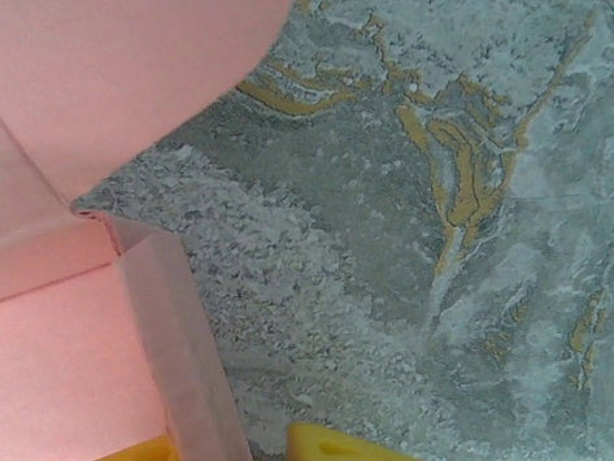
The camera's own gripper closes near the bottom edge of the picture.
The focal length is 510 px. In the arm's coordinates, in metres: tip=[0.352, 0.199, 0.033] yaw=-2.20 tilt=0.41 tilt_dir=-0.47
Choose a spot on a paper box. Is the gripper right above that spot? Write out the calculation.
Paper box: at (12, 339)
Spot straight below the gripper: (246, 451)
Gap right in the picture: about -0.050 m
Gap up in the picture: about 0.018 m
Picture right, in the arm's axes = (cos(yaw), sin(yaw)) = (cos(-2.20), sin(-2.20)) = (-0.589, -0.808)
Picture up, in the arm's axes = (-sin(yaw), cos(yaw)) = (0.808, -0.589)
Move = gap right * picture right + gap up * picture up = -0.050 * (-0.589, -0.808) + 0.018 * (0.808, -0.589) = (0.044, 0.030) m
New position = tip + move = (0.352, 0.199) + (0.044, 0.030) = (0.396, 0.229) m
Length of the move = sqrt(0.044^2 + 0.030^2) = 0.053 m
Lined up (within 0.02 m)? 0.053 >= 0.02, so no
